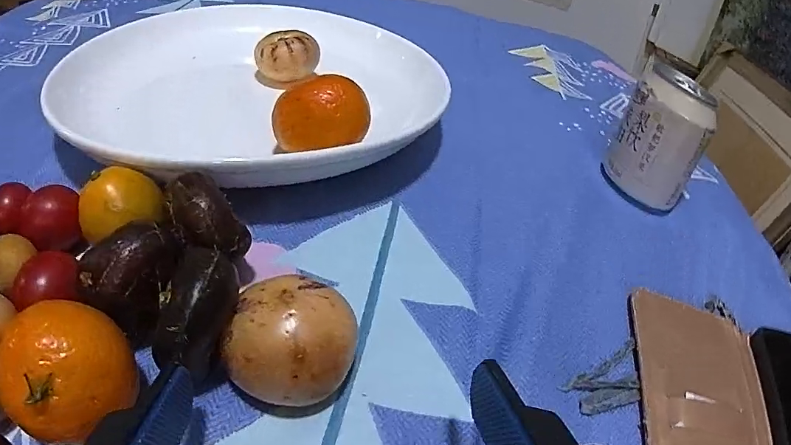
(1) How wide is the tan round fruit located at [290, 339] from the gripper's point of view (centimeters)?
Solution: 3.8 cm or so.
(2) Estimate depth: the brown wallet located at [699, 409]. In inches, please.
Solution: The brown wallet located at [699, 409] sits about 5.5 in away.
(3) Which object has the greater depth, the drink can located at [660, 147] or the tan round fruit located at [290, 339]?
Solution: That's the drink can.
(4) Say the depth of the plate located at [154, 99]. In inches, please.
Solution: 10.6 in or so.
